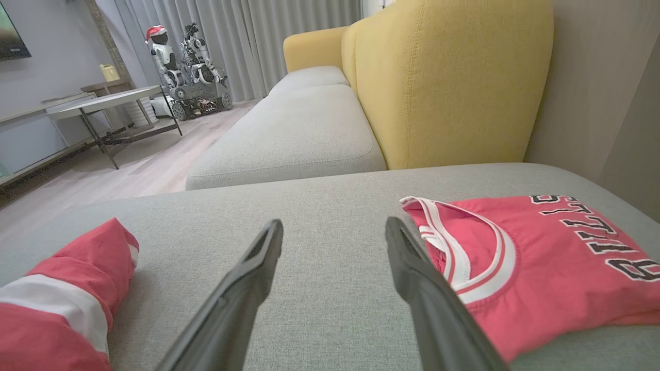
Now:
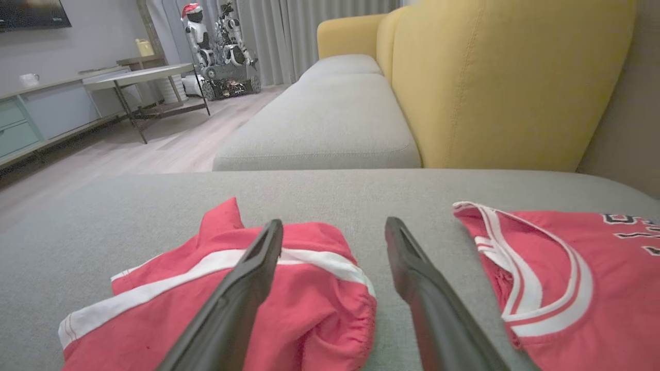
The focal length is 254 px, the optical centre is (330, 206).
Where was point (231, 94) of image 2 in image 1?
[202, 112]
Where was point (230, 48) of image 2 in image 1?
[198, 67]
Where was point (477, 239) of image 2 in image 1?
[421, 228]
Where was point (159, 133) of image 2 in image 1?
[130, 157]
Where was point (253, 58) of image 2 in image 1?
[222, 76]
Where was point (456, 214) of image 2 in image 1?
[404, 209]
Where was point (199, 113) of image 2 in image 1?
[171, 133]
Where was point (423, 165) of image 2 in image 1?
[387, 167]
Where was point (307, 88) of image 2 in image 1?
[275, 103]
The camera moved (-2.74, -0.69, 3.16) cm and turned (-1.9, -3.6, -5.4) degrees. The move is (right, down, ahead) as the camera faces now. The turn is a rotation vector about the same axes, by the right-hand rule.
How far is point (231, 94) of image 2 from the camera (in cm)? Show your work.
Same point in image 1: (202, 112)
Lens distortion: small
Corrected for the turn = (202, 112) rotated by (1.9, 3.6, 5.4) degrees = (229, 94)
Disparity in x = 229 − 231 = -2 px, too small to triangulate
Depth ≈ 315.6 cm
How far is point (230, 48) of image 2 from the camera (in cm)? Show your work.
Same point in image 1: (198, 67)
Lens distortion: small
Corrected for the turn = (198, 67) rotated by (1.9, 3.6, 5.4) degrees = (229, 49)
Disparity in x = 229 − 230 = -1 px, too small to triangulate
Depth ≈ 305.4 cm
